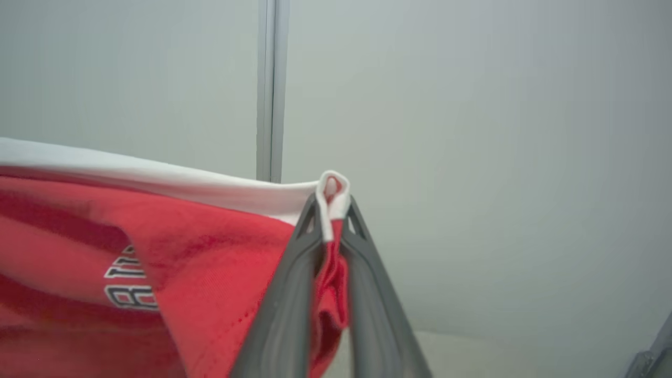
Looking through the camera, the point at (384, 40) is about 0.55m away.
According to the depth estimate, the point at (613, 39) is 0.48m from the camera.
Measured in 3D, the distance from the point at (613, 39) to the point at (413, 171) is 0.48m.
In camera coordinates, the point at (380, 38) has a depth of 0.55m.
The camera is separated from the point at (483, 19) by 0.52m.
